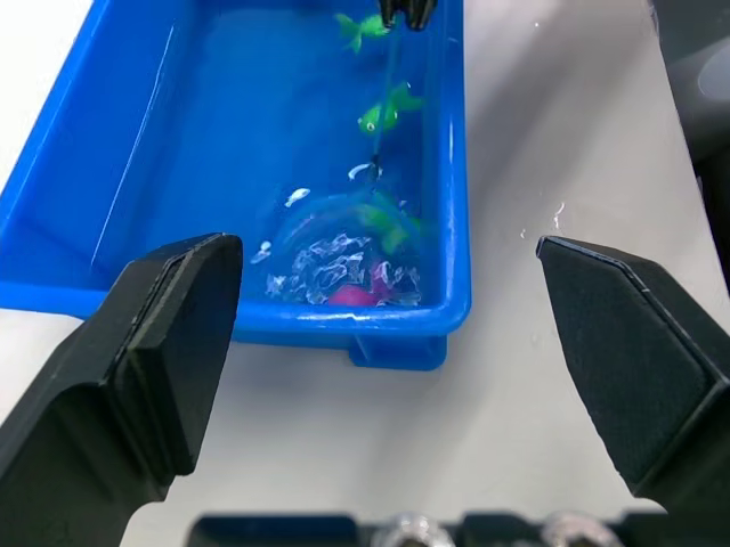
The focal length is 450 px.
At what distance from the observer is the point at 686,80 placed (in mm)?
304

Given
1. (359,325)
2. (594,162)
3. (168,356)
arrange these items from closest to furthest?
1. (168,356)
2. (359,325)
3. (594,162)

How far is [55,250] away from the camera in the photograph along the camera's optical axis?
8.48 inches

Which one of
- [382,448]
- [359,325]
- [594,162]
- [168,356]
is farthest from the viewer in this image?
[594,162]

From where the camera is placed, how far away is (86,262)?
231 mm

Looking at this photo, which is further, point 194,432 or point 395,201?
point 395,201

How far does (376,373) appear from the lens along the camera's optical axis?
0.733 feet

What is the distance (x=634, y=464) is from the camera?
2.67 inches

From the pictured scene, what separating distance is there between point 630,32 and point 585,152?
0.408 ft

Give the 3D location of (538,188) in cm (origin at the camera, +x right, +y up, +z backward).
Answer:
(10.7, 5.1, -27.0)

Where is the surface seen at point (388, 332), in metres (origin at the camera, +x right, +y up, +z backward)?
(0.009, -0.021, -0.159)

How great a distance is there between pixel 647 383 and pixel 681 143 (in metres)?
0.286

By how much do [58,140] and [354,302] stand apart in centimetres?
16.4

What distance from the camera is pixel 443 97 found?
7.81 inches

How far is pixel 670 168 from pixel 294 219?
23.1cm

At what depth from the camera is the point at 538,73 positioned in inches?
12.34

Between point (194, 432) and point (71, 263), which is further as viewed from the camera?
point (71, 263)

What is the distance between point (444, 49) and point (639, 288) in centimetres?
18.0

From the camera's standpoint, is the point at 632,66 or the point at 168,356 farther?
the point at 632,66

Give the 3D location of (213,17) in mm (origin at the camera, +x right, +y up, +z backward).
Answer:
(-108, 188, -325)

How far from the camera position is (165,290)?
65 millimetres

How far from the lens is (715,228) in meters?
0.251

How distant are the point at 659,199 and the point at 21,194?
0.335m
